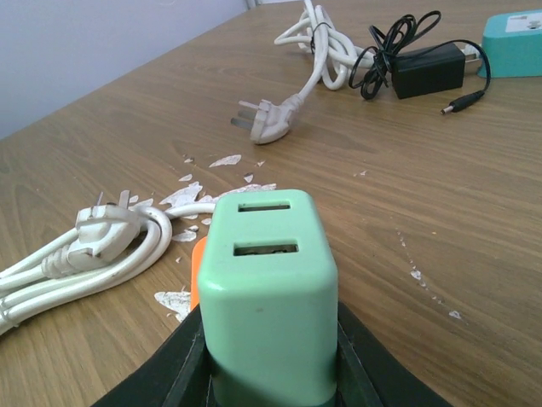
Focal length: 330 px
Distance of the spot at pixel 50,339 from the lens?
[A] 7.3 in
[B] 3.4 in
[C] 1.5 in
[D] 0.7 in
[A]
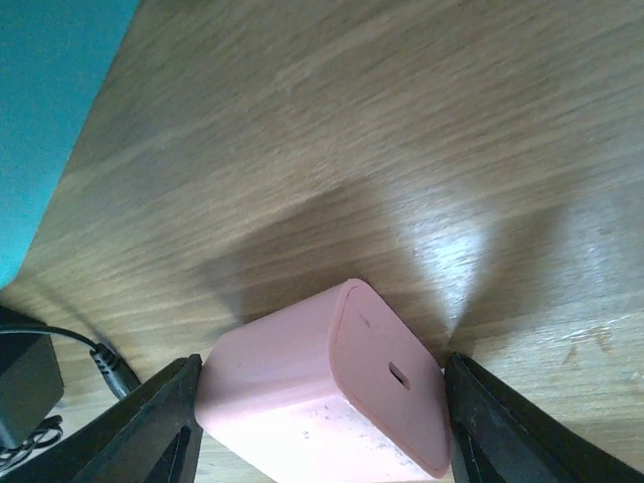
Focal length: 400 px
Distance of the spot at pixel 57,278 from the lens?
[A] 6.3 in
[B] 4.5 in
[B]
